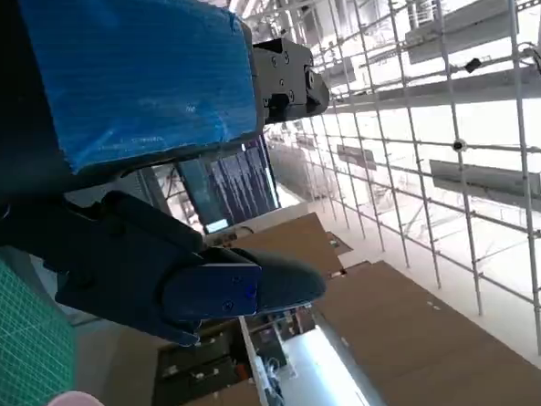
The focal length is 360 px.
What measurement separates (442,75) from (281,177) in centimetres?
299.9

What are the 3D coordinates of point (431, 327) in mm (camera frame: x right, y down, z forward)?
(1095, 853, 2432)

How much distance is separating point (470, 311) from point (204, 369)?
2155 mm

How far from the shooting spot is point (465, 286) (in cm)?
313.1

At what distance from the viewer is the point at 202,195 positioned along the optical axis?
1.36 metres

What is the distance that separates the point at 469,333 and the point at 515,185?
104.5 cm

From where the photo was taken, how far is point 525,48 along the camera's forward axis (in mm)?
2072

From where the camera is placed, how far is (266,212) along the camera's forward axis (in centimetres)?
147.6

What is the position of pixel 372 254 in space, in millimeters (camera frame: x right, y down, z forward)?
(1182, 592, 4152)

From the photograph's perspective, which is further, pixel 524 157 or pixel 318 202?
pixel 318 202

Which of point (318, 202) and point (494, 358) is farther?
point (318, 202)

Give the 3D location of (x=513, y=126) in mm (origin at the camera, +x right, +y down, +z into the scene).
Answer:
(1575, -497, 2329)

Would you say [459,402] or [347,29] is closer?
[459,402]

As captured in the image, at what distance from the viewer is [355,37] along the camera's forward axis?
3.72m

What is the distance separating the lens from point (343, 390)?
2.54 meters

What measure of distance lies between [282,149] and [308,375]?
343.4 centimetres

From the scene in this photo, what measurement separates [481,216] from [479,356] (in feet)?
3.79

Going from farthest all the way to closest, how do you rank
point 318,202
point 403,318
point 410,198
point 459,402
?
point 318,202, point 410,198, point 403,318, point 459,402

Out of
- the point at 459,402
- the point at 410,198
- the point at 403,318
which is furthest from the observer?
the point at 410,198

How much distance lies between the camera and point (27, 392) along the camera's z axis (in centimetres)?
36.6

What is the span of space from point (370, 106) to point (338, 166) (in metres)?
1.24

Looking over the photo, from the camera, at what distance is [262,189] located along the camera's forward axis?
1423 millimetres

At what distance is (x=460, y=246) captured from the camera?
317.5 centimetres
